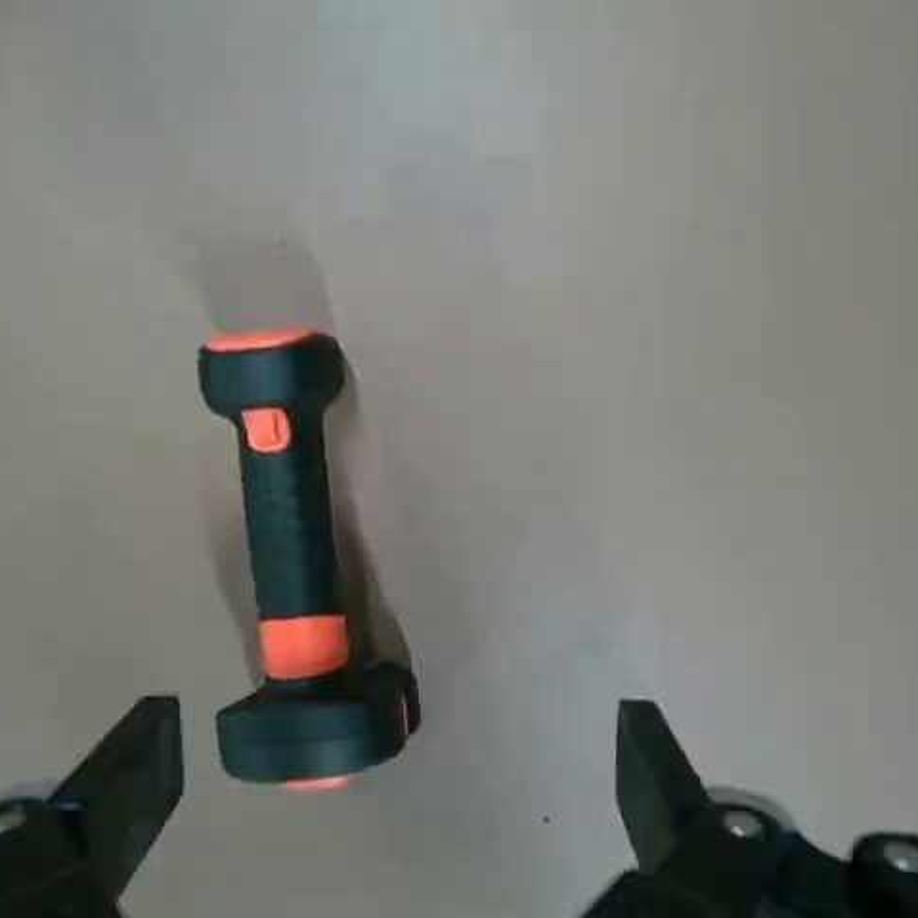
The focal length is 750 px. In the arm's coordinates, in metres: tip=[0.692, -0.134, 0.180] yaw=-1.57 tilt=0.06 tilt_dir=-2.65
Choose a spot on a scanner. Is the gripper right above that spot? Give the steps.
Scanner: pixel (297, 555)
Going straight down, the gripper lands at: (420, 513)
Offset right in the image ≈ -0.043 m
Offset up in the image ≈ -0.001 m
Image right, in the arm's axes = (cos(yaw), sin(yaw)) = (cos(-1.57), sin(-1.57)) = (0.001, -1.000)
Image up, in the arm's axes = (-sin(yaw), cos(yaw)) = (1.000, 0.001)
Move = offset right × image right + offset up × image up = -0.043 × (0.001, -1.000) + (-0.001) × (1.000, 0.001) = (-0.001, 0.043) m
Target = tip + move = (0.692, -0.134) + (-0.001, 0.043) = (0.691, -0.091) m
Distance to move = √((-0.001)² + 0.043²) = 0.043 m
Lined up (within 0.02 m)? 0.043 ≥ 0.02, so no
